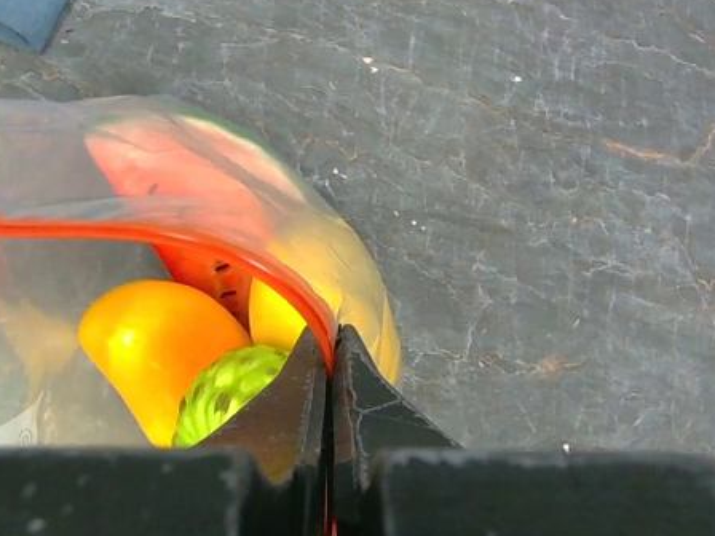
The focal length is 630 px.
Depth check: which is nearer the camera, pixel [195, 40] or pixel [616, 16]? Tell me briefly. Pixel [195, 40], by the look of it.
Is it the case that pixel [642, 511] lies farther from the camera than pixel [422, 345]? (yes/no) no
Measure the straight-line distance from pixel [422, 345] to pixel [616, 16]. A rough figure will do. Tell me briefly. Around 29 cm.
Estimate how far from the lens pixel [138, 315] is. A rough figure will do. Tell me briefly. It's about 28 cm away.
Pixel [150, 307] closer than pixel [142, 98]? (yes/no) yes
